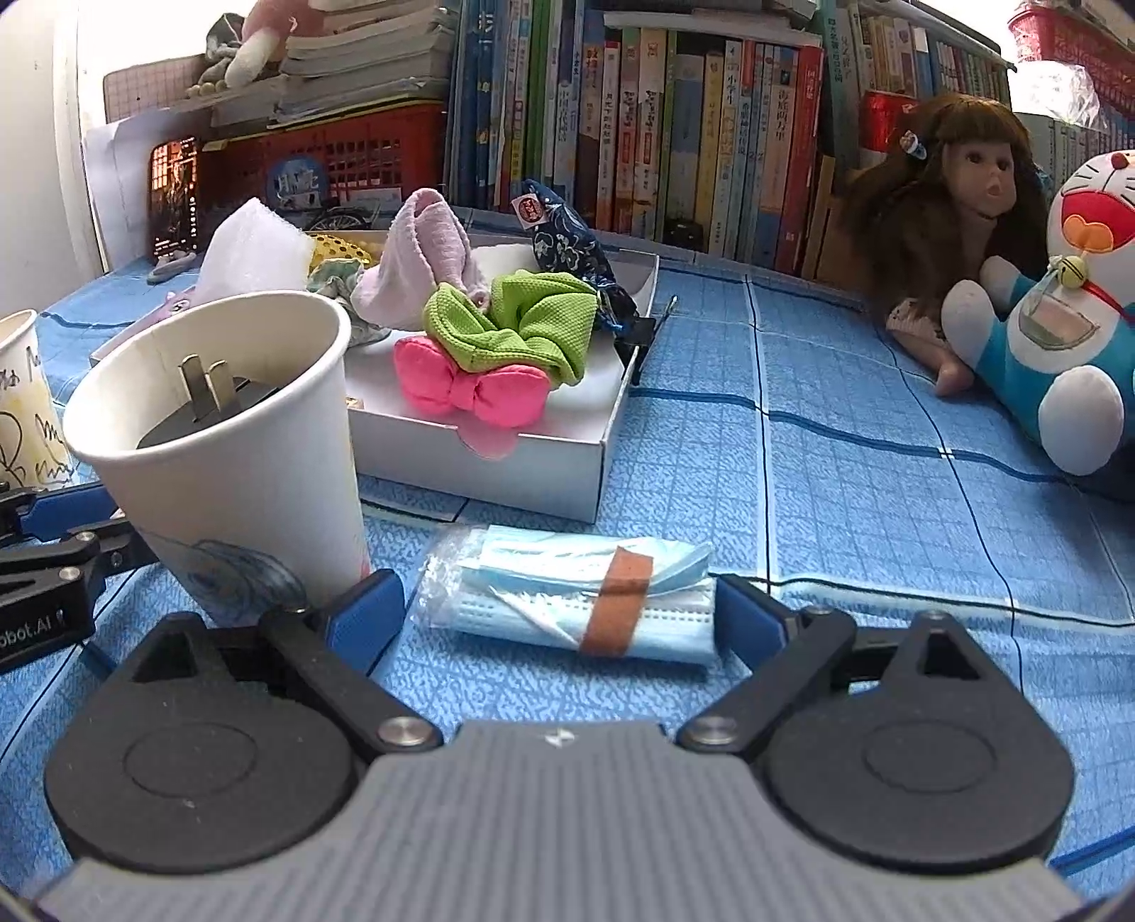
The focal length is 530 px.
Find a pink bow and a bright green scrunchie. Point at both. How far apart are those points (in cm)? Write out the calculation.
Pink bow: at (510, 395), depth ≈ 19.8 cm
Bright green scrunchie: at (538, 321), depth ≈ 21.6 cm
Offset across the image ≈ 3.4 cm
Depth offset = 21.6 - 19.8 = 1.8 cm
Total distance = sqrt(offset across the image^2 + depth offset^2) = sqrt(3.4^2 + 1.8^2) = 3.8 cm
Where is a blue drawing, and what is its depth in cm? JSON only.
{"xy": [234, 581], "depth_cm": 10.2}
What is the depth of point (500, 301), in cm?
22.4
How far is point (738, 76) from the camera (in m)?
0.39
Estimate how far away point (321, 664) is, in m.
0.07
